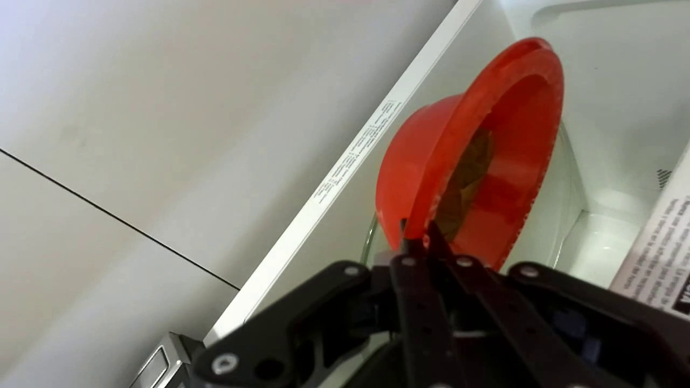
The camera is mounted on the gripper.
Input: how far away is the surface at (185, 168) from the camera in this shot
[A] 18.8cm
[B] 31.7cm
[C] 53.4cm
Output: B
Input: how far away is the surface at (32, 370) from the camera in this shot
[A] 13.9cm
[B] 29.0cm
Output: B
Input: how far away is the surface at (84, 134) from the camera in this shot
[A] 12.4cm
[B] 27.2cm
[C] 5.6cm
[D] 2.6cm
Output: B
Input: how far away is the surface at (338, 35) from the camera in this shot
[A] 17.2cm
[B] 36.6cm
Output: B
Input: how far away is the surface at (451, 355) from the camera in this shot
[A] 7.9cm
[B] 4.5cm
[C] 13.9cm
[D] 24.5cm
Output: A
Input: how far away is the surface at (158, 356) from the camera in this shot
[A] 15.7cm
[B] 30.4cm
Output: B
